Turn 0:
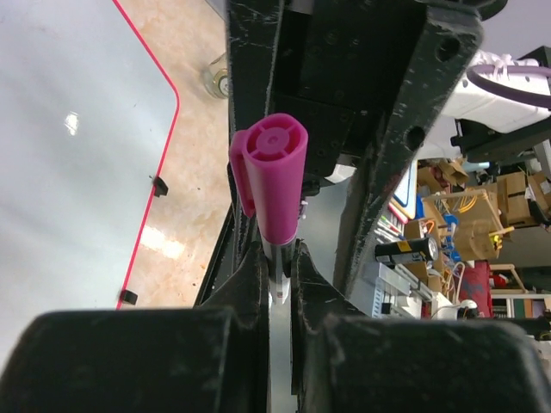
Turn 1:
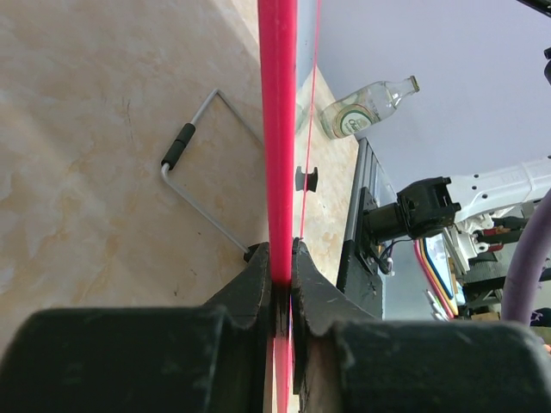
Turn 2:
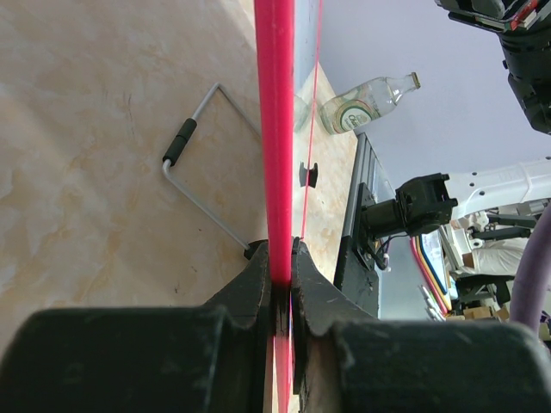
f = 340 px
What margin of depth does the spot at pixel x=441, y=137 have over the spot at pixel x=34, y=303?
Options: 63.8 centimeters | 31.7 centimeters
63.8 centimeters
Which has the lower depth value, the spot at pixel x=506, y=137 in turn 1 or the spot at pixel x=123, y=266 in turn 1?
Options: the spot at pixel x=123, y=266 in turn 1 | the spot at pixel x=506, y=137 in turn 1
the spot at pixel x=123, y=266 in turn 1
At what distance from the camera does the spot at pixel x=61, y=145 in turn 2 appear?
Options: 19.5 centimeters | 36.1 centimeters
19.5 centimeters
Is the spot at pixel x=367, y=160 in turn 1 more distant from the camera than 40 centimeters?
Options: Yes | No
Yes
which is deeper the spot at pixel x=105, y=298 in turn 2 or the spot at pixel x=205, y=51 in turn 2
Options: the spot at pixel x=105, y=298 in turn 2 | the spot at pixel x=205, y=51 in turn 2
the spot at pixel x=205, y=51 in turn 2
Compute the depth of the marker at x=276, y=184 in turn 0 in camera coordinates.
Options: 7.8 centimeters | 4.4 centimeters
7.8 centimeters
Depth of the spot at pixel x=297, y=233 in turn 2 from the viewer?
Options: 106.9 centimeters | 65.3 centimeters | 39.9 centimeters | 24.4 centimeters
39.9 centimeters
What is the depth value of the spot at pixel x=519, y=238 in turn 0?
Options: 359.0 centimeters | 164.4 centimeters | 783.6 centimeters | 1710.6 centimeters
359.0 centimeters
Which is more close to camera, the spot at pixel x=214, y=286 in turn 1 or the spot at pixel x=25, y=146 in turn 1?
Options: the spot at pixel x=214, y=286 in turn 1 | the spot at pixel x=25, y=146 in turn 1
the spot at pixel x=25, y=146 in turn 1
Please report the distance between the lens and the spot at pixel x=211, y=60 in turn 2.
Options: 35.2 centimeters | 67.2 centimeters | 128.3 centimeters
35.2 centimeters
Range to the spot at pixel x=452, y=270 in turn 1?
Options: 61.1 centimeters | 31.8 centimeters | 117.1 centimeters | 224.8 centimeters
117.1 centimeters
